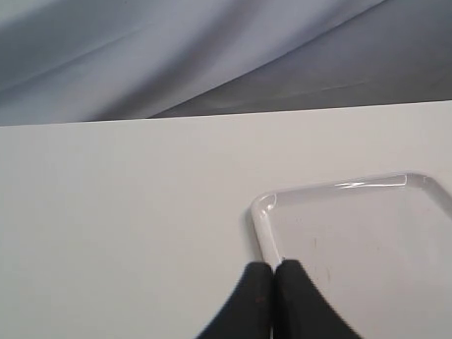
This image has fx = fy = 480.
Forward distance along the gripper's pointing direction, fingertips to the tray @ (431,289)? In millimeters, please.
About 217 mm along the axis.
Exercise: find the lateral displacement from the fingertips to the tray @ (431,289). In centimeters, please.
12.1 cm right.
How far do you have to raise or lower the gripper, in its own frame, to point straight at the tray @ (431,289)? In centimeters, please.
Shift 13.0 cm down.
